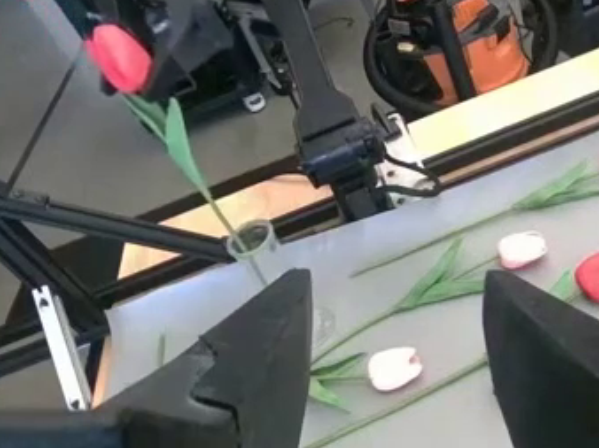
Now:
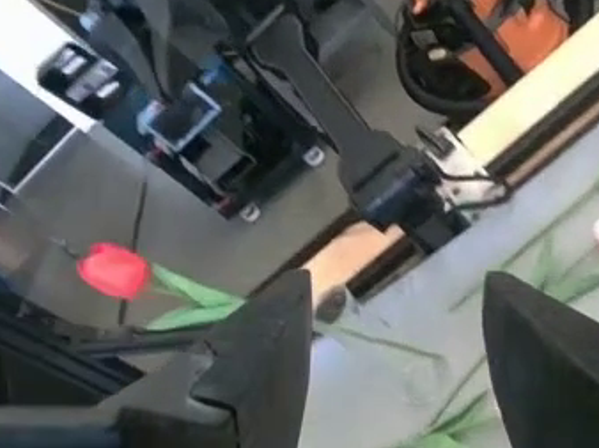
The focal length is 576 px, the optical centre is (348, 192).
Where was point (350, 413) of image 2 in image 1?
hidden
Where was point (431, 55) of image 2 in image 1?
[400, 46]
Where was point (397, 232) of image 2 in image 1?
[327, 193]
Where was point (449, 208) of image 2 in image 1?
[380, 186]
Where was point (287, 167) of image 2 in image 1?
[224, 103]
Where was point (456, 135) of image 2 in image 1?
[405, 124]
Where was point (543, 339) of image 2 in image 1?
on the gripper
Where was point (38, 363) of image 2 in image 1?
out of view
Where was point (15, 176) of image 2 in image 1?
out of view
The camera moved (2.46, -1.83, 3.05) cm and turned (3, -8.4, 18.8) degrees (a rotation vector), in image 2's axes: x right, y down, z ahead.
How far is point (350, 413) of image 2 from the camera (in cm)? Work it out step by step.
In image 1: hidden, so can't triangulate
Depth by eye: about 58.5 cm
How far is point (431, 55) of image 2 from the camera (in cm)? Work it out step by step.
In image 1: (400, 46)
Lens distortion: small
Without the rotation = (400, 46) rotated by (-3, 8.4, -18.8) degrees = (438, 52)
Shift in x = 438 - 431 = 7 px, too small to triangulate
Depth by eye: about 180.8 cm
